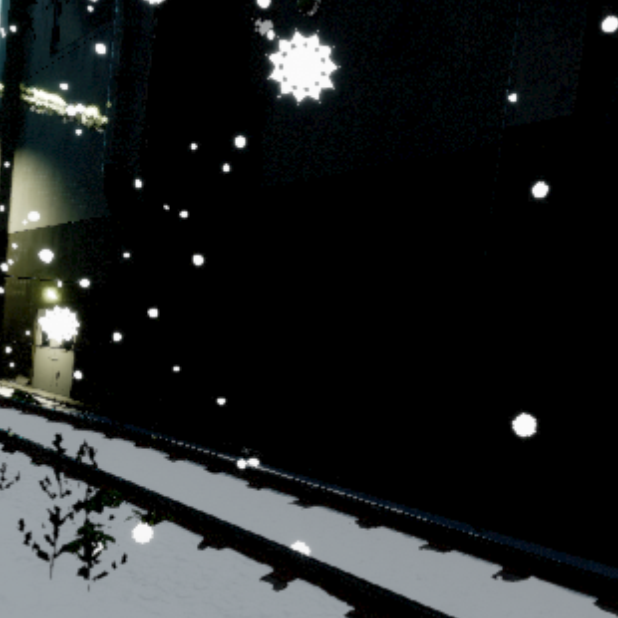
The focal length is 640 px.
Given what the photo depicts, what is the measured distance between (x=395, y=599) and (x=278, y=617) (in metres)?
0.81

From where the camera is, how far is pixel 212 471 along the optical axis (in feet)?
28.3

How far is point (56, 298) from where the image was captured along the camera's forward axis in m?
19.1

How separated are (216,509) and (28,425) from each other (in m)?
5.57

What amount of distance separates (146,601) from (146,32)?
39.2 ft

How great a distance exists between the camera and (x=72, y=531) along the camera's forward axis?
5562 millimetres

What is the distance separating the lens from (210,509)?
260 inches

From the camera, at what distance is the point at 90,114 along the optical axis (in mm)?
18853

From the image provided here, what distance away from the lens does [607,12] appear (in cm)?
828

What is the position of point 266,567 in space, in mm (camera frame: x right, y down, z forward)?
(-340, 2094, 4822)

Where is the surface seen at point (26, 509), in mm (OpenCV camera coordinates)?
(-2814, 2044, 6139)

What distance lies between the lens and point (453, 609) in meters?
4.43

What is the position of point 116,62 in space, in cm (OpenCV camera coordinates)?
(-373, -458, 1348)

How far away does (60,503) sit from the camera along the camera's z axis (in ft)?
20.8

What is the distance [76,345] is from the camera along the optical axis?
17.9m
